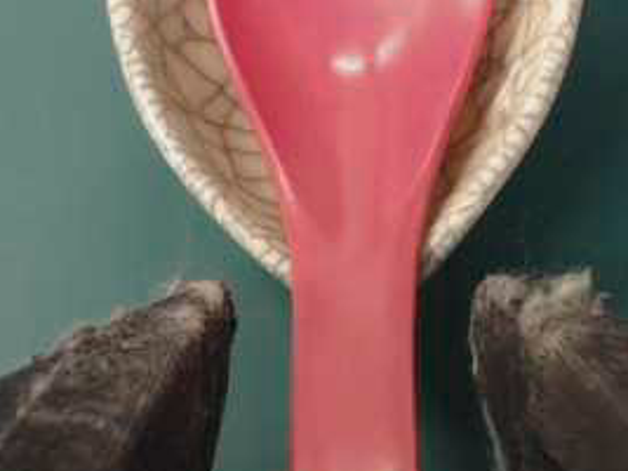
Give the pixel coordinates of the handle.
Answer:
(351,453)

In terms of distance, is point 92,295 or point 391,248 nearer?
point 391,248

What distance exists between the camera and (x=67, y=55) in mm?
225

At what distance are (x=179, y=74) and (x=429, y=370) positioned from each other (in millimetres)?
50

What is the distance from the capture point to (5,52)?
22.5cm

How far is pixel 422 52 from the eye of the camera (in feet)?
0.641

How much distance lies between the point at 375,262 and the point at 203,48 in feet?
0.143

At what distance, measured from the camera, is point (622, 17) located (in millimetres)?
223

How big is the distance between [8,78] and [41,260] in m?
0.032

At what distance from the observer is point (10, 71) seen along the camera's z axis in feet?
0.734

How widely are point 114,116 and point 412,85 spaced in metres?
0.048

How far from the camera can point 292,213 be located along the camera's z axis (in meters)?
0.184

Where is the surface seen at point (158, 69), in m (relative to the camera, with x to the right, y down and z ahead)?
(-0.020, -0.021, 0.195)

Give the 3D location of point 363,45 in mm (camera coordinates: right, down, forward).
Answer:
(6, -24, 197)

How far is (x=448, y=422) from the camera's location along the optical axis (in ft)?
0.629

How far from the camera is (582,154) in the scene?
21.1cm
